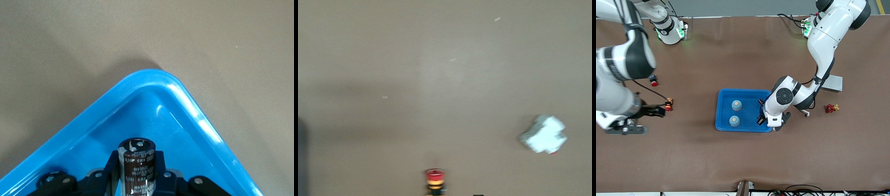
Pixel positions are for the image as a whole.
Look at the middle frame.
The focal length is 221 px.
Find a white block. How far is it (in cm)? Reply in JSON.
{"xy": [543, 134], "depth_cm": 48.4}
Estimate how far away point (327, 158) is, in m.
0.497
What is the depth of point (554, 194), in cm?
55.1
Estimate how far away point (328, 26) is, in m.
0.448
